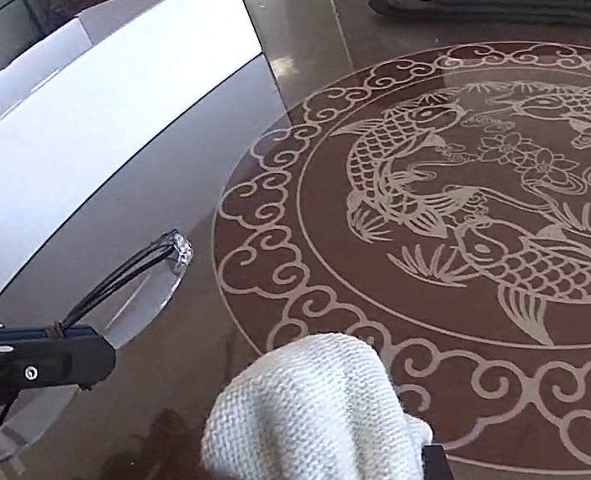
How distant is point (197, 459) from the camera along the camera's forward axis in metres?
0.195

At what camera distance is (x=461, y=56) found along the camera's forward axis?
1.220 ft

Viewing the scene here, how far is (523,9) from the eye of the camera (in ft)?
1.279

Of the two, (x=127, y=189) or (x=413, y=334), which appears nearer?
(x=413, y=334)

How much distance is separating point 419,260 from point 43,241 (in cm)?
29.6

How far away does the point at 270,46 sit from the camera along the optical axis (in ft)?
1.692

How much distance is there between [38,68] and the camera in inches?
23.57

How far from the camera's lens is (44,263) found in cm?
35.8

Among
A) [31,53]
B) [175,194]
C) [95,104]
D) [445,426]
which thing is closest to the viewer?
[445,426]

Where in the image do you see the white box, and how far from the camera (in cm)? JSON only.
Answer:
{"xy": [106, 121], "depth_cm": 39.8}

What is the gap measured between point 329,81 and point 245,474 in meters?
0.353

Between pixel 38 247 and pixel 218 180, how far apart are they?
160 millimetres

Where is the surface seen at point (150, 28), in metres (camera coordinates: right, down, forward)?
(-0.124, -0.183, 0.404)

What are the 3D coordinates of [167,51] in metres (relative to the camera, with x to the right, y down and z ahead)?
(-0.113, -0.167, 0.425)

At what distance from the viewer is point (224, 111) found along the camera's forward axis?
1.406ft

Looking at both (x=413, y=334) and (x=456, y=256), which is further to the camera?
(x=456, y=256)

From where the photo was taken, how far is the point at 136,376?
24.0cm

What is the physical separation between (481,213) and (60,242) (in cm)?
30.2
